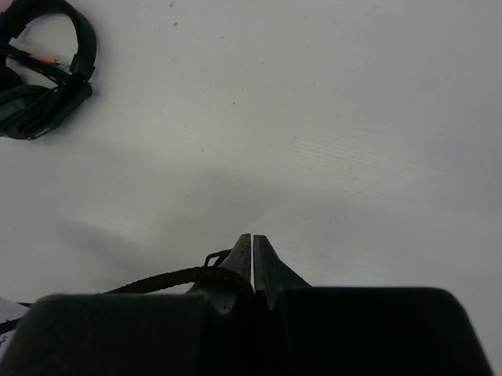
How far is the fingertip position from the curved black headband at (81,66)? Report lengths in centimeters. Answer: 39.2cm
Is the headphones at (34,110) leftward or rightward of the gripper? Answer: left
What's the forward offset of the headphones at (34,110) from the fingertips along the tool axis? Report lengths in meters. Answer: 0.267m
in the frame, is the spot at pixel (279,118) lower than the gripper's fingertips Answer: no
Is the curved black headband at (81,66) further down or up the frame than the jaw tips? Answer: up
